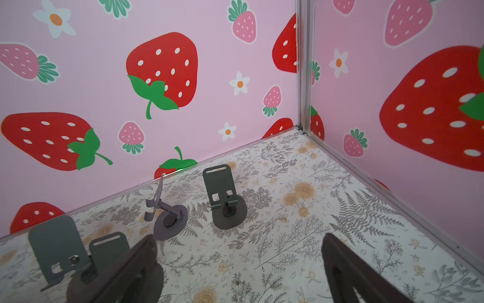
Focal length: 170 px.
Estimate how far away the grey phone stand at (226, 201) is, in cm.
36.4
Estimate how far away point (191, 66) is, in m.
0.451
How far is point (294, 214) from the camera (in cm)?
35.8
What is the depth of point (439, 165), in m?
0.284
